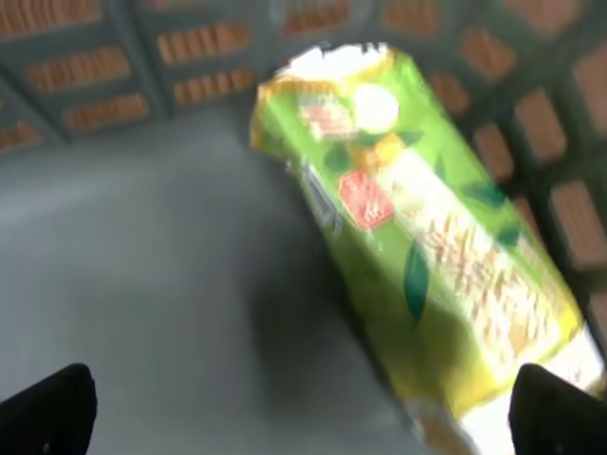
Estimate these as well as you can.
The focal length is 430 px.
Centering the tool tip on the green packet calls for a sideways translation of 0.040 metres right.
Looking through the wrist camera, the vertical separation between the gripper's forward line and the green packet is 0.012 metres up.
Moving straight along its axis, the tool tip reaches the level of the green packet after 0.044 metres.
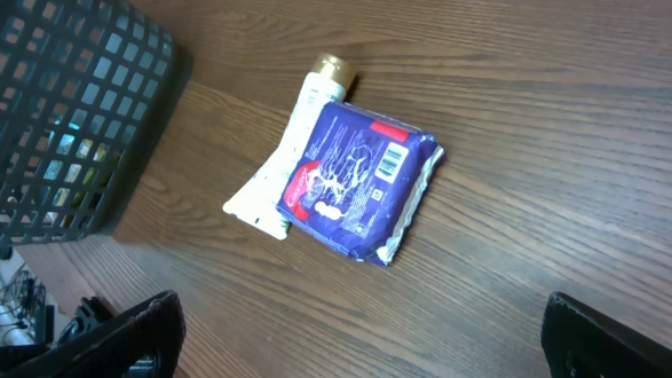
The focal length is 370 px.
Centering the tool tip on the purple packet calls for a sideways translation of 0.007 metres left.
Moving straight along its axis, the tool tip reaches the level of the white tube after 0.316 metres.
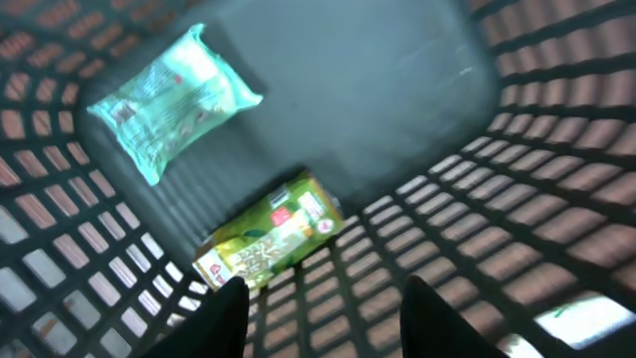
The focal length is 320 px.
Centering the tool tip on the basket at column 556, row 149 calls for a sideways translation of 0.164 metres right.
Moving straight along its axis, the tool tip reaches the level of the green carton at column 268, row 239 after 0.157 metres.
